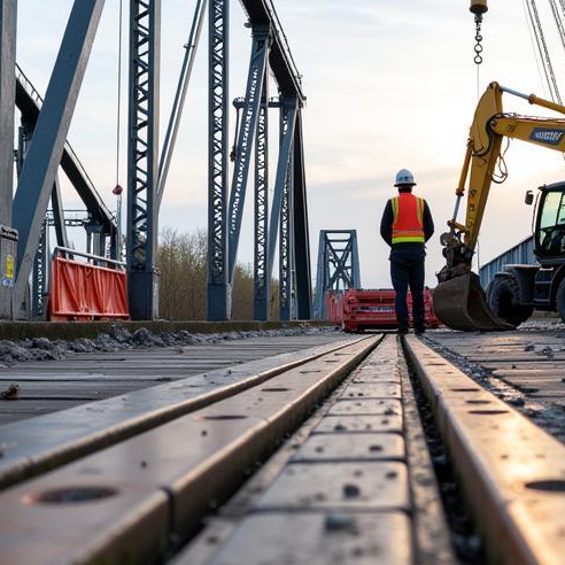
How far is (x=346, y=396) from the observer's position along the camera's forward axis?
3.25 m

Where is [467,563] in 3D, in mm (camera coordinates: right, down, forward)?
(245, 369, 1261)

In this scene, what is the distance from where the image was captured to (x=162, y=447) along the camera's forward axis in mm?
1844

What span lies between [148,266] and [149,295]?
44 centimetres

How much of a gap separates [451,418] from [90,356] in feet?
18.9

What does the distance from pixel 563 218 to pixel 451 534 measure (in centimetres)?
1341

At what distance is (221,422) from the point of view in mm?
2241

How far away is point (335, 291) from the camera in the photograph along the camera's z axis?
5325 centimetres

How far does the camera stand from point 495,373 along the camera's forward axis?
4655 millimetres

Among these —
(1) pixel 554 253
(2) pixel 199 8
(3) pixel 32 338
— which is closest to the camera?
(3) pixel 32 338

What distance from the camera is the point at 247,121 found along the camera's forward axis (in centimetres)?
2544

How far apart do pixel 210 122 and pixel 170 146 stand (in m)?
4.03

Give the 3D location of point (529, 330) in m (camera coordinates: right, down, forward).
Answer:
(4.11, 0.80, 15.57)

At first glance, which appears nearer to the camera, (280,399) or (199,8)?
(280,399)

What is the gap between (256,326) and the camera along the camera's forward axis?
2002 centimetres

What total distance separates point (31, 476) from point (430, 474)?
0.70m

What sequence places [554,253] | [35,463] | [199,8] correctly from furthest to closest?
[199,8]
[554,253]
[35,463]

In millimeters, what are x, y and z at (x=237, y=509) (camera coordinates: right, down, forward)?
(-68, 352, 1523)

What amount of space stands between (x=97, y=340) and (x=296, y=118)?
28789 millimetres

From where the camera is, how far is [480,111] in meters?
16.5

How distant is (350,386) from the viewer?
377 centimetres

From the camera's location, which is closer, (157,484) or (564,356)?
(157,484)

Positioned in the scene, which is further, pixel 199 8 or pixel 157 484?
pixel 199 8
